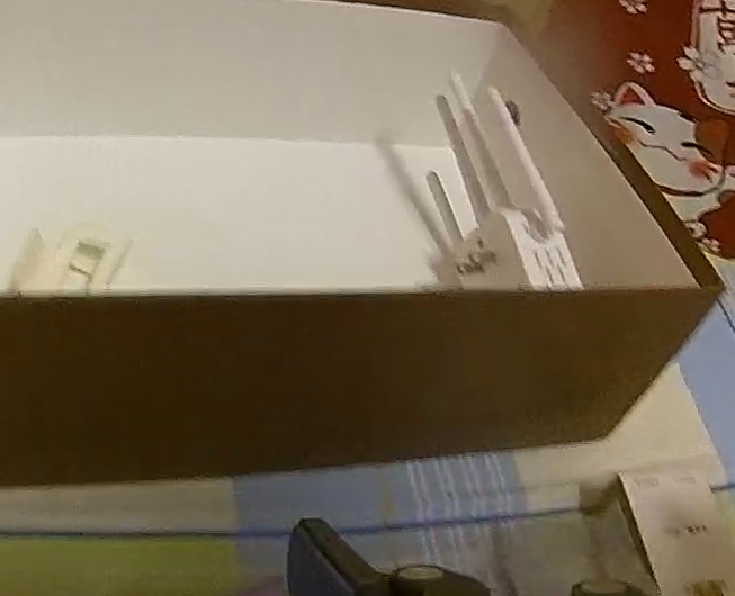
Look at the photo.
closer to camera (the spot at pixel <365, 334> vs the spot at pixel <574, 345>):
the spot at pixel <365, 334>
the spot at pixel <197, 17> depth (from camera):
44 cm
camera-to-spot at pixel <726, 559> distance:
36 cm
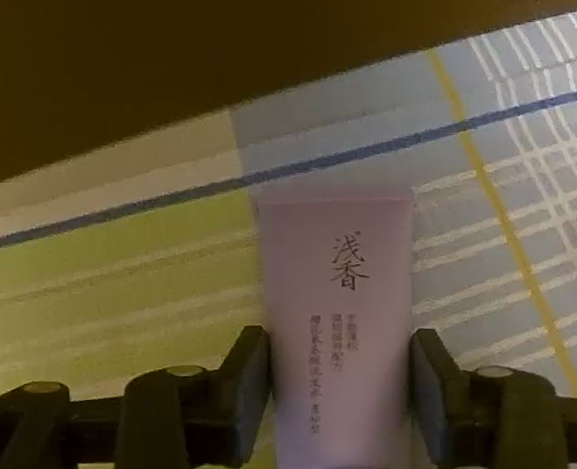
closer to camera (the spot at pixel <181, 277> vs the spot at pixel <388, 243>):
the spot at pixel <388, 243>
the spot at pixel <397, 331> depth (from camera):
15 cm
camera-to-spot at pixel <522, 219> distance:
18 cm
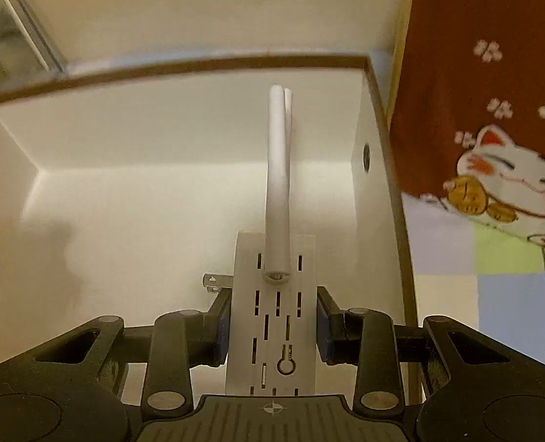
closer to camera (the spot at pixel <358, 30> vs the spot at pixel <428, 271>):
the spot at pixel <428, 271>
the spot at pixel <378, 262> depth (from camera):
20 cm
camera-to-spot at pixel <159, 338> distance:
8 cm
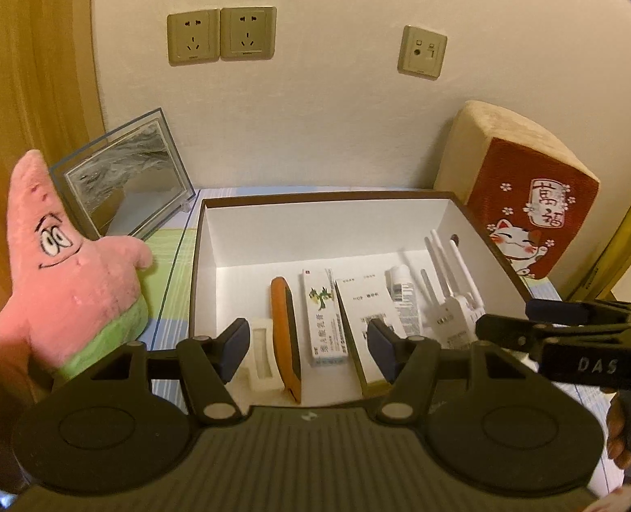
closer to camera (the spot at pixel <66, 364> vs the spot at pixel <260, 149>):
the spot at pixel <66, 364>
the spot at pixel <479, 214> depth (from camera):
39 cm
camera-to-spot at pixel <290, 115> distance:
47 cm
